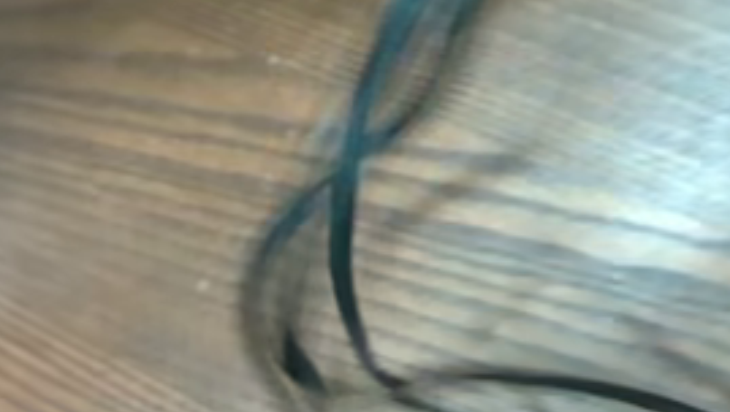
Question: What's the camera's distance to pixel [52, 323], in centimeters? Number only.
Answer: 34.3

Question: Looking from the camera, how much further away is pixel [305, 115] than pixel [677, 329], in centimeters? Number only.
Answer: 4.8

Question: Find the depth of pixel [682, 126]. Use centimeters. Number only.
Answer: 25.8

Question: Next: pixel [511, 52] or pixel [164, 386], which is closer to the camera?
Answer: pixel [511, 52]

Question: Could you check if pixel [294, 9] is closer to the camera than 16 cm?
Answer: no

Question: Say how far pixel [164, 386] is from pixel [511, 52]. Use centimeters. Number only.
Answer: 17.0

